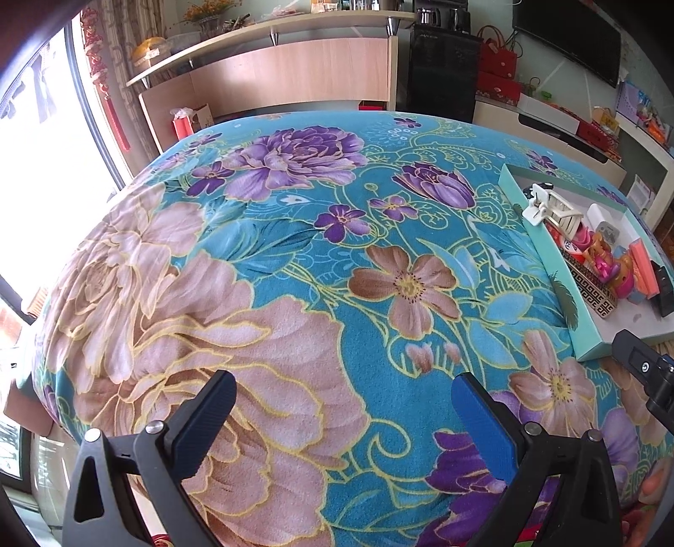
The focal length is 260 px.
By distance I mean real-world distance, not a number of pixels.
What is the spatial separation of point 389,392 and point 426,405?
0.85 inches

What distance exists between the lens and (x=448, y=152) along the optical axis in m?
0.29

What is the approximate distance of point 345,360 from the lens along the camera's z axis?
5.63 inches

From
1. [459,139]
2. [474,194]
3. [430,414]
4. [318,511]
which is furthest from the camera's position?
[459,139]

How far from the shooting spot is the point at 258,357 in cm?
14.5

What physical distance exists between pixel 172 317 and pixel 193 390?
0.06 meters

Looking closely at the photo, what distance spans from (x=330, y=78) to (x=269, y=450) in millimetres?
1558

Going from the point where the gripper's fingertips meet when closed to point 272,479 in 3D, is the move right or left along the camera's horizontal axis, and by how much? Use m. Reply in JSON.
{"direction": "left", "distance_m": 0.036}

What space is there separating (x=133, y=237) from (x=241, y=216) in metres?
0.15

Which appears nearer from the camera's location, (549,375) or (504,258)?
(549,375)

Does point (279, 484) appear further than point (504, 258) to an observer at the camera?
No

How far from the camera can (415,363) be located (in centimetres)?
13.9

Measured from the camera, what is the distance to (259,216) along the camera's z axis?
22.2cm

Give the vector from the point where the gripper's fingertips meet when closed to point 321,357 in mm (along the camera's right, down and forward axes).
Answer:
(-12, 0, 14)

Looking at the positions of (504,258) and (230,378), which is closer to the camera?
(230,378)

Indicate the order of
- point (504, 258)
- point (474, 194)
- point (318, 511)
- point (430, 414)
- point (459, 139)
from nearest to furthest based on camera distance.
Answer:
point (318, 511)
point (430, 414)
point (504, 258)
point (474, 194)
point (459, 139)

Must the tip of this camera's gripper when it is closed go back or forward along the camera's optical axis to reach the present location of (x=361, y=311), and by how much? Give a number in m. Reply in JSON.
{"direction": "forward", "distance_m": 0.030}

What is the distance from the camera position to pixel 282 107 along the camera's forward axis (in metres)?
1.33

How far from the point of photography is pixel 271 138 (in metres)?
0.34

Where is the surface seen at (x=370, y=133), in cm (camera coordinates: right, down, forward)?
(4.1, -23.7, 32.1)

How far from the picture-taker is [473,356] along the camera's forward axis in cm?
13.9

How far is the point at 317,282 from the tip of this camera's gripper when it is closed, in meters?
0.06

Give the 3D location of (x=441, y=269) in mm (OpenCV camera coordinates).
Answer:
(73, -20, 179)

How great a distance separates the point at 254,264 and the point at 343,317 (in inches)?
3.20

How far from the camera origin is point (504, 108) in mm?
861

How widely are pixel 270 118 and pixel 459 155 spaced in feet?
1.17

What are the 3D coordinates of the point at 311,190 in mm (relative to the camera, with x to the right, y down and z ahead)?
(-30, -105, 240)
